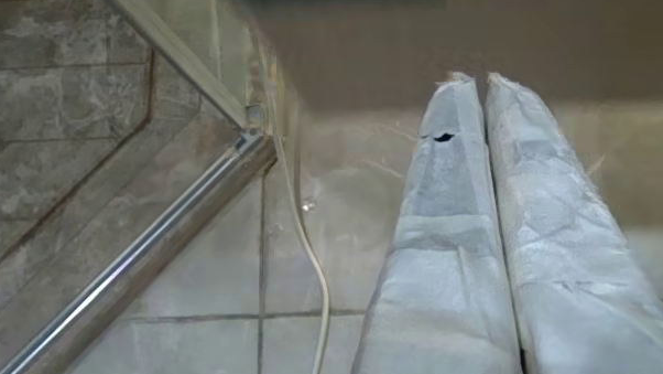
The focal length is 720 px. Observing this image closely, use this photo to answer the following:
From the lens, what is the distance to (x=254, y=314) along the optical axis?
0.653m

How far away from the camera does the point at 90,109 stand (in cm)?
69.1

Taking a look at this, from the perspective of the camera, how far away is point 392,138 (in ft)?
2.190

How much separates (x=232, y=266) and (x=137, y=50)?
0.735ft

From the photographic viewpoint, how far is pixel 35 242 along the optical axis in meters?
0.673

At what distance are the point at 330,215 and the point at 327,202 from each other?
13 millimetres

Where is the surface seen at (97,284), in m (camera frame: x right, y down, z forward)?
(-0.197, 0.081, 0.648)

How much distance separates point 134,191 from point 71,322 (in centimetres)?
12.0

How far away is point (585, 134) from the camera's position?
2.122ft

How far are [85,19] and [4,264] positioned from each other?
235mm

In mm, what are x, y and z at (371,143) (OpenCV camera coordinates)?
(38, -41, 668)

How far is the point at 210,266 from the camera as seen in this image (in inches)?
26.19

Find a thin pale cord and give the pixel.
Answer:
[325,303]

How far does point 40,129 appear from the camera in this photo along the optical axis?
0.692m

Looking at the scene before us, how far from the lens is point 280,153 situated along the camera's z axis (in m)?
0.673

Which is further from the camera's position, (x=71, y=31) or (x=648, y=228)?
(x=71, y=31)
